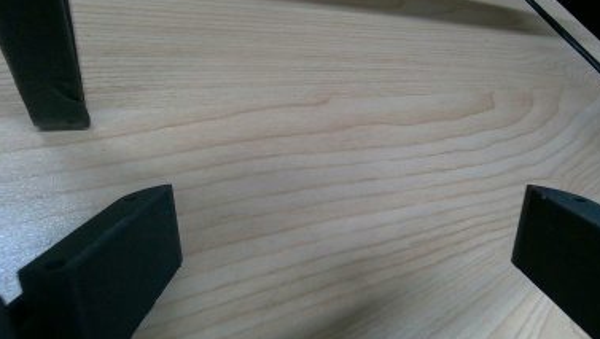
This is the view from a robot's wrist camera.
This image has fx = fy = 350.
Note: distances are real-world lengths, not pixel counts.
The distance of the point at column 455, row 101 from the point at column 422, row 83 is about 26 mm.
The distance of the point at column 309, row 336 from the point at column 50, row 121 is about 107 mm.
The depth gap between the point at column 309, row 336 and the farther point at column 422, row 83 is 118 mm.
Between the point at column 50, row 121 and the point at column 435, row 38, the one that lies farther from the camera is the point at column 435, row 38.
